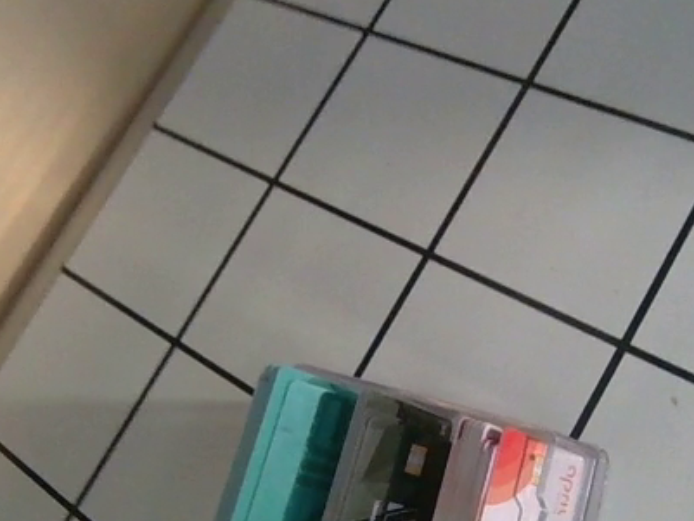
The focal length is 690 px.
Operator: How much distance separates the camera from the spot at pixel [404, 315]?
(A) 76 millimetres
(B) 660 millimetres
(C) 157 millimetres
(D) 321 millimetres
Robot: D
Operator: How far is the spot at pixel [504, 232] from the spot at pixel [497, 464]?
(A) 333 millimetres
(B) 203 millimetres
(C) 124 millimetres
(D) 76 millimetres
Robot: C
Operator: The spot at pixel [82, 485] or the spot at pixel [592, 253]: which one is nearer the camera?
(A) the spot at pixel [592, 253]
(B) the spot at pixel [82, 485]
Robot: A
Operator: Check if the spot at pixel [504, 232] is closer to camera than the spot at pixel [497, 464].
(A) Yes
(B) No
Robot: B
Operator: For this image, determine the depth of the spot at pixel [447, 64].
(A) 364 millimetres
(B) 795 millimetres
(C) 76 millimetres
(D) 166 millimetres
Robot: A
Operator: Looking at this photo, what's the depth of the spot at pixel [284, 300]?
(A) 209 millimetres
(B) 349 millimetres
Robot: B
